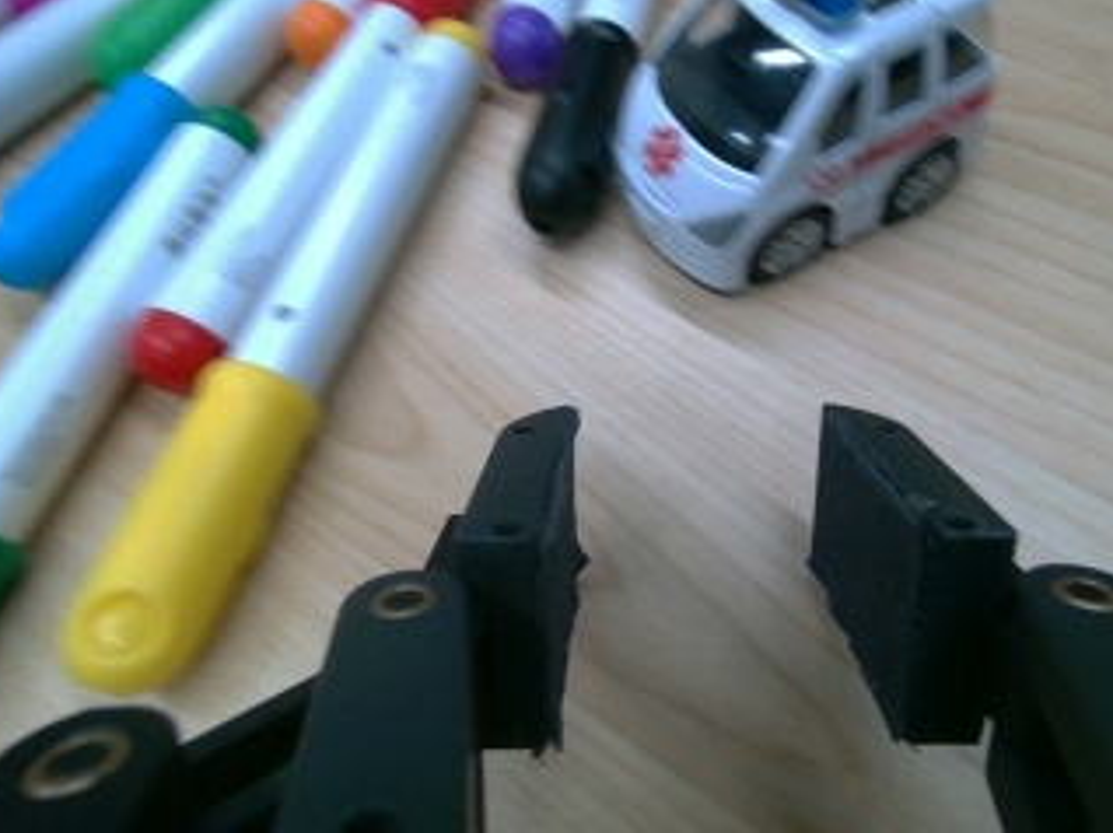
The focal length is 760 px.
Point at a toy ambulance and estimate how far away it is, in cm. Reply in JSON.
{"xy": [799, 127], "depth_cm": 11.2}
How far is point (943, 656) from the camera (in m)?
0.07
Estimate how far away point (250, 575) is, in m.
0.12
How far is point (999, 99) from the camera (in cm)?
15.5
